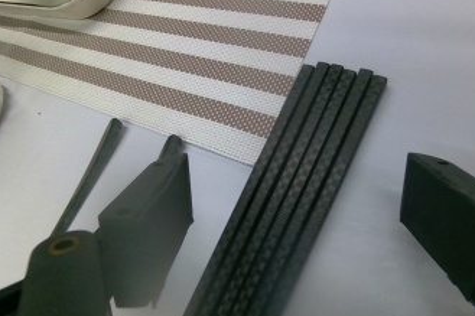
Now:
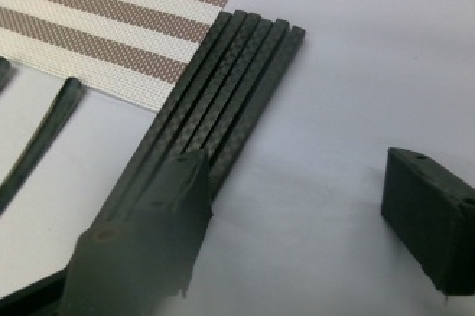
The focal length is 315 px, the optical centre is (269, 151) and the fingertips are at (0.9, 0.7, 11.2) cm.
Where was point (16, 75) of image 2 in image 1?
[126, 133]
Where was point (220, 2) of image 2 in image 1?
[300, 53]
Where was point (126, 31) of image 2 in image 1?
[215, 87]
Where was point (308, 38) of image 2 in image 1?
[390, 84]
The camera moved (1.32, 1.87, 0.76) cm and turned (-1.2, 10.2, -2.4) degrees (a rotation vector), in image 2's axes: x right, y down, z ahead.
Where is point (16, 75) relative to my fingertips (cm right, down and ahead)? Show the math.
In image 1: (126, 133)
Lens distortion: small
Without the rotation = (126, 133) rotated by (1.2, -10.2, 2.4) degrees = (52, 116)
Disparity in y = 116 − 75 = 41 px
Pixels from centre = 116 − 151 = -35 px
Depth = (focal length × move down − pixels from centre × move ahead) / disparity = (315 × 1.87 − (-35) × 0.76) / 41 = (589.05 − (-26.6)) / 41 = 615.65 / 41 = 15.0 cm
Right of the camera ≈ -12.2 cm
Down from the camera ≈ -3.7 cm
Offset = (right, down, depth) − fingertips = (-12.2, -3.7, 15.0) − (0.9, 0.7, 11.2) = (-13.1, -4.4, 3.8) cm
Between the fingers? no
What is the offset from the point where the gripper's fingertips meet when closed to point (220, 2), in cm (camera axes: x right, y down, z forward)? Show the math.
In image 1: (300, 53)
Lens distortion: small
Without the rotation = (300, 53) rotated by (1.2, -10.2, 2.4) degrees = (248, 46)
Disparity in y = 46 − 2 = 44 px
Pixels from centre = 46 − 151 = -105 px
Depth = (focal length × move down − pixels from centre × move ahead) / disparity = (315 × 1.87 − (-105) × 0.76) / 44 = (589.05 − (-79.8)) / 44 = 668.85 / 44 = 15.2 cm
Right of the camera = (x − centre x) × depth / focal length = (220 − 269) × 15.2 / 315 = -2.4 cm
Down from the camera = (y − centre y) × depth / focal length = (2 − 151) × 15.2 / 315 = -7.2 cm
Offset = (right, down, depth) − fingertips = (-2.4, -7.2, 15.2) − (0.9, 0.7, 11.2) = (-3.3, -7.9, 4.0) cm
Between the fingers? no
